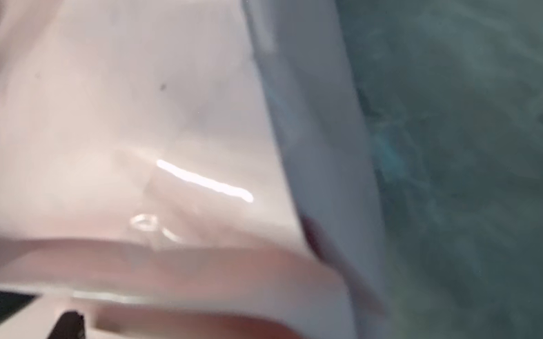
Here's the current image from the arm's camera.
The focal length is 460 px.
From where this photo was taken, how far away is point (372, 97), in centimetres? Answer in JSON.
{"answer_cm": 13}

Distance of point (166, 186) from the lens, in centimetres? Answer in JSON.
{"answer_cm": 6}

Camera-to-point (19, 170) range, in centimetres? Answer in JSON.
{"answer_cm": 7}

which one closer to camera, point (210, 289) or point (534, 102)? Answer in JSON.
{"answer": "point (210, 289)"}

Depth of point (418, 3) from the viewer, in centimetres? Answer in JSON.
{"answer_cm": 12}

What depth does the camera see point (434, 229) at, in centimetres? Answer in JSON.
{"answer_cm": 13}

